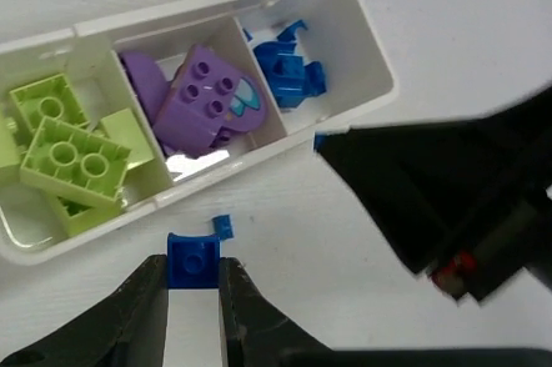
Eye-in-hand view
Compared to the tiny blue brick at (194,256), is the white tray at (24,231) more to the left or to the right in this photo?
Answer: left
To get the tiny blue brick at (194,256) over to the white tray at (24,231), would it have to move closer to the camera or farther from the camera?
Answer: farther
